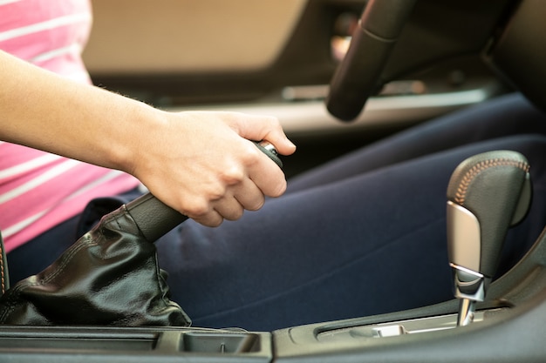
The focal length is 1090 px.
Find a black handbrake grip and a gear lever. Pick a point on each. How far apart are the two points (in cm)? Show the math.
Black handbrake grip: pixel (168, 216), depth ≈ 87.2 cm
Gear lever: pixel (483, 220), depth ≈ 83.2 cm
Difference across the image ≈ 24.3 cm
Depth difference = 87.2 − 83.2 = 4.0 cm
Straight-line distance = √(difference across the image² + depth difference²) = √(24.3² + 4.0²) = 24.6 cm
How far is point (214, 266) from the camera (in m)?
1.012
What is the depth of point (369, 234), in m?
1.034
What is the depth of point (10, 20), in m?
1.016
